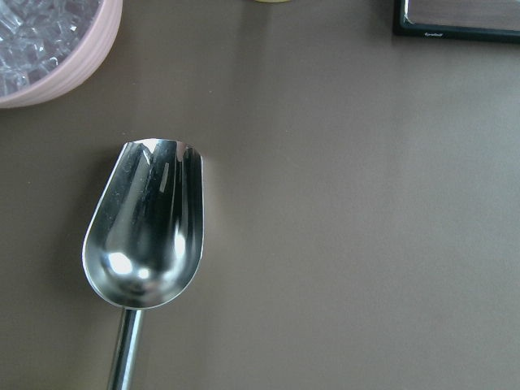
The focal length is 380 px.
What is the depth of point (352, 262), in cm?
34.5
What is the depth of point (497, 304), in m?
0.34
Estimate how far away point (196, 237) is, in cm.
31.8
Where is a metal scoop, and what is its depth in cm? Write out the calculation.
Position in the image: (145, 233)
Edge pixels: (83, 242), (189, 282)
Apparent size = √((189 − 83)² + (282 − 242)²) = 113 px
Real size ≈ 9.3 cm
Depth = focal length × real size / apparent size = 380 × 9.3 / 113 = 31.3 cm
